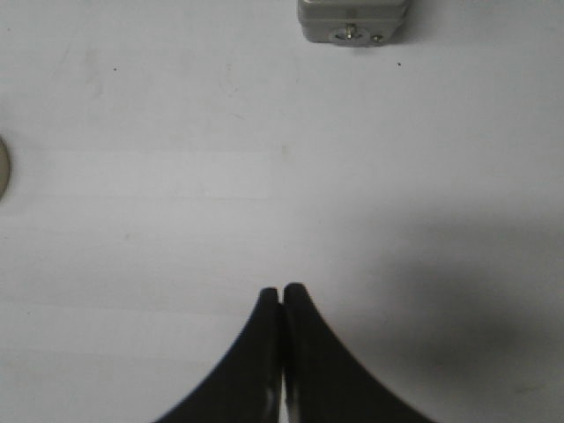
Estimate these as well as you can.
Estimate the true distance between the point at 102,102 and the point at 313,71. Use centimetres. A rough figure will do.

14 cm.

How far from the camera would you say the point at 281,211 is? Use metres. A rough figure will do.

0.28 m.

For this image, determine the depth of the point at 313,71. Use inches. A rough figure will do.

11 in.

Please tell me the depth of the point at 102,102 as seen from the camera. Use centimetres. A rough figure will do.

29 cm.

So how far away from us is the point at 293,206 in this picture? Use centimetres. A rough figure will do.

28 cm.

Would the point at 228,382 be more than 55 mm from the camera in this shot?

Yes.

